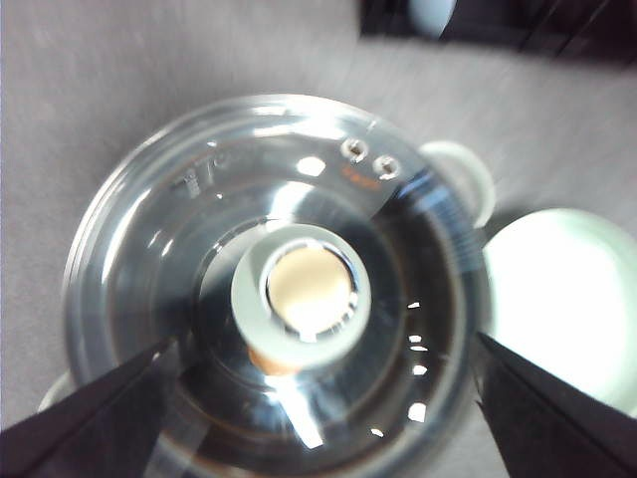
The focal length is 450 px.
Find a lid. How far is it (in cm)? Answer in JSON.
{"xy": [275, 231], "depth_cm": 23.0}
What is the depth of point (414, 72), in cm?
47.6
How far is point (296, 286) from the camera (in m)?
0.208
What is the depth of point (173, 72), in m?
0.427
